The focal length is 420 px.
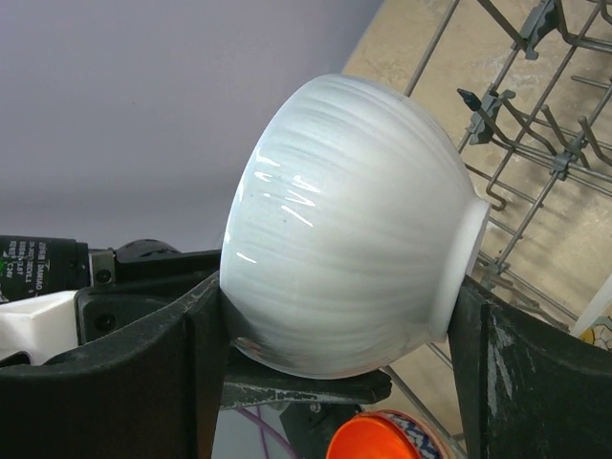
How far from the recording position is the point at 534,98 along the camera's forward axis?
0.359m

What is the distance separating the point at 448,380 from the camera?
1.267ft

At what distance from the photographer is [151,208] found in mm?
673

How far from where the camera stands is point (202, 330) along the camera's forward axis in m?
0.106

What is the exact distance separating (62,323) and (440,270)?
15.4cm

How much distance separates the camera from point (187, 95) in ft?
1.872

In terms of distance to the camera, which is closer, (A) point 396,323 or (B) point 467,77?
(A) point 396,323

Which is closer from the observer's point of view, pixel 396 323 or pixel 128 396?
pixel 128 396

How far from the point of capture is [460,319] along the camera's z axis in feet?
0.385

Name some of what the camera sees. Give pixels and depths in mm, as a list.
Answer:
- plain white bowl (343,258): 114 mm

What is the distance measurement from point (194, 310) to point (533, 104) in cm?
37.0

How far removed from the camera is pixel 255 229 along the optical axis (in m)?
0.118

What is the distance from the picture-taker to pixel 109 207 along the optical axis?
64.3cm

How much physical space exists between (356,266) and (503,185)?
30.7 centimetres

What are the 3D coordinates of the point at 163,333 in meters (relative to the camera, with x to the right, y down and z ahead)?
(-0.030, 0.022, 0.090)

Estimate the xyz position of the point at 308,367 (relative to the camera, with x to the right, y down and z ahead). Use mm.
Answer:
(1, 42, 127)

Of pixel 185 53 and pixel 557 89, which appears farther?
pixel 185 53

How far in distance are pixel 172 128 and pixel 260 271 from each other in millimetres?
529
